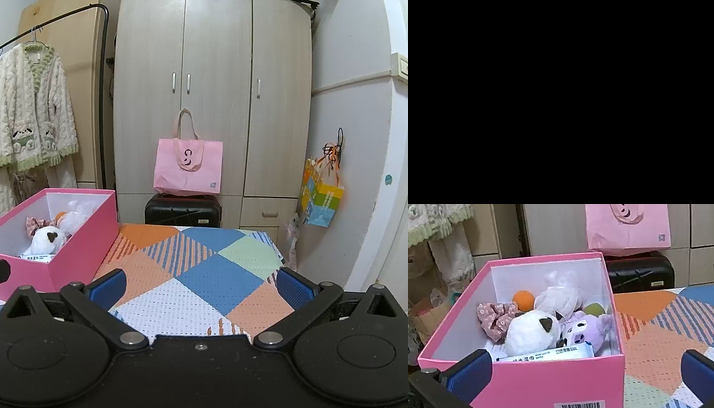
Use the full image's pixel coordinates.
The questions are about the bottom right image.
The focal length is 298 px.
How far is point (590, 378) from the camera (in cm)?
25.8
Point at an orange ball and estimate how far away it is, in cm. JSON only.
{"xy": [523, 299], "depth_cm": 50.8}
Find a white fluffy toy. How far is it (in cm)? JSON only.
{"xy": [530, 334], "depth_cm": 37.7}
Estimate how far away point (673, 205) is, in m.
1.199
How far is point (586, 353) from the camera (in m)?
0.368
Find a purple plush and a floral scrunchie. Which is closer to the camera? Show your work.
Purple plush: pixel (586, 330), depth ≈ 40.0 cm
Floral scrunchie: pixel (497, 318), depth ≈ 45.0 cm
Comparison: 40.0 < 45.0
Closer to the camera: purple plush
